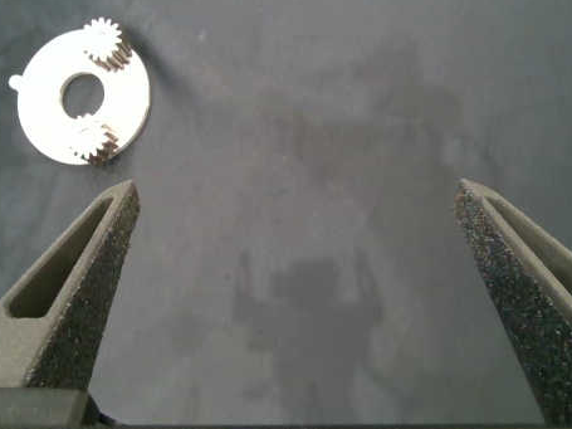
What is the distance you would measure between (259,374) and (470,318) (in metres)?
0.193

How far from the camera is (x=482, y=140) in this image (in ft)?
1.237

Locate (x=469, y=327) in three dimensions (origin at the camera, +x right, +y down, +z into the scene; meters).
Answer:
(0.159, 0.099, 0.366)

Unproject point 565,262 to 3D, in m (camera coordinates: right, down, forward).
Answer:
(0.061, 0.010, 0.093)

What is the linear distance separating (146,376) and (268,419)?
0.393 feet

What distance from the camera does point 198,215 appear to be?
0.385 m

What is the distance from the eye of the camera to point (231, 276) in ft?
1.244

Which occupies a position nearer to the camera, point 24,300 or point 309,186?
point 24,300

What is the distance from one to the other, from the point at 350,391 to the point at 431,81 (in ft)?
0.954

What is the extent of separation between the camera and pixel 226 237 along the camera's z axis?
382mm

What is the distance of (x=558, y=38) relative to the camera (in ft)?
1.249

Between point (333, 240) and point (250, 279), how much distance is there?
8.4 cm

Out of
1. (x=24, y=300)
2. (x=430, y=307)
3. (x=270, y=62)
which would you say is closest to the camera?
(x=24, y=300)

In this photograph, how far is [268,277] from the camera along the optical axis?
37.8 cm

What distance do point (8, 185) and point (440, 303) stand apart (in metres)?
0.435

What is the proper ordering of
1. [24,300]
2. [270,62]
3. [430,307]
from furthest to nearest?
[270,62] → [430,307] → [24,300]

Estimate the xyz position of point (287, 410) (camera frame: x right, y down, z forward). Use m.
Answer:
(0.000, 0.176, 0.367)

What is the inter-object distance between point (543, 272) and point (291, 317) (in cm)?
30.0

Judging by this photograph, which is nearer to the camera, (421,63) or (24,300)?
(24,300)

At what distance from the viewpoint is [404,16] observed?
1.276 ft

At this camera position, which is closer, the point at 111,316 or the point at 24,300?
the point at 24,300

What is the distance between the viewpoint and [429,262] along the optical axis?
0.372 m

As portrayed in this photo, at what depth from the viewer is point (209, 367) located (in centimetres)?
37.4
